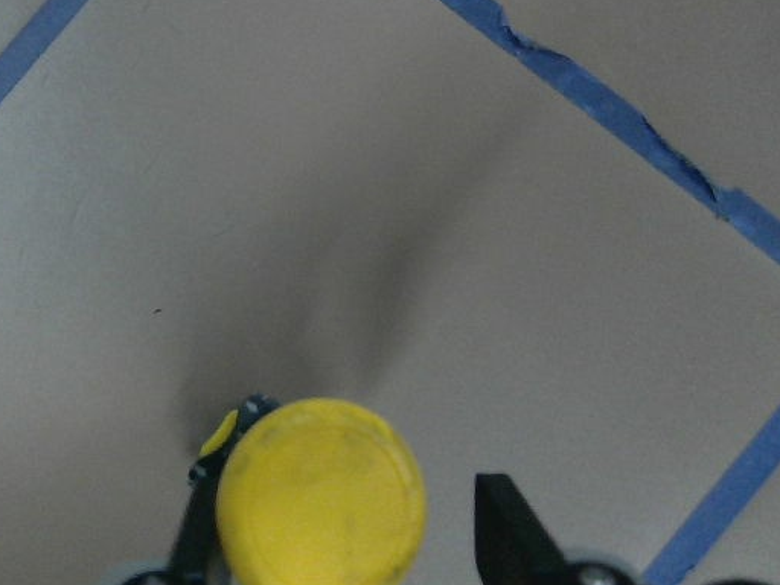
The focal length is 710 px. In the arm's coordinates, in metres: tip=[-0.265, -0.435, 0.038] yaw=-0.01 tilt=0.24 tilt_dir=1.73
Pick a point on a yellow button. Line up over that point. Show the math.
Yellow button: at (320, 491)
Spot straight below the gripper: (350, 514)
Offset right in the picture ≈ -0.006 m
Offset up in the picture ≈ 0.010 m
Picture right, in the arm's axes = (cos(yaw), sin(yaw)) = (cos(-0.01), sin(-0.01)) = (1.000, -0.010)
Picture up, in the arm's axes = (-sin(yaw), cos(yaw)) = (0.010, 1.000)
Move = offset right × picture right + offset up × picture up = -0.006 × (1.000, -0.010) + 0.010 × (0.010, 1.000) = (-0.006, 0.010) m
New position = tip + move = (-0.265, -0.435) + (-0.006, 0.010) = (-0.271, -0.425) m
Distance to move = √((-0.006)² + 0.010²) = 0.012 m
Already lined up (within 0.02 m)? 0.012 < 0.02, so yes
